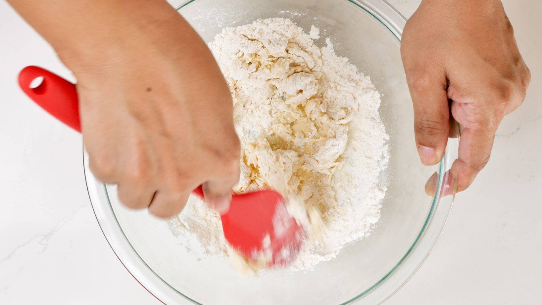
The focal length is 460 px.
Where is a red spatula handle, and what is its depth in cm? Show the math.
Location: (58, 98)
Edge pixels: (20, 72), (203, 197)
Apparent size = √((203 - 20)² + (197 - 72)²) = 222 px
Real size ≈ 13.5 cm
Depth = focal length × real size / apparent size = 460 × 13.5 / 222 = 28.0 cm
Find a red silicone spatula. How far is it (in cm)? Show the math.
Location: (242, 209)
Edge pixels: (19, 74), (298, 250)
Apparent size = √((298 - 19)² + (250 - 74)²) = 330 px
Real size ≈ 27.5 cm
Depth = focal length × real size / apparent size = 460 × 27.5 / 330 = 38.3 cm
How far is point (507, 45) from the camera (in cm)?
33.6
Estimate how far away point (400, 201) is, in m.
0.393
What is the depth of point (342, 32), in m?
0.396
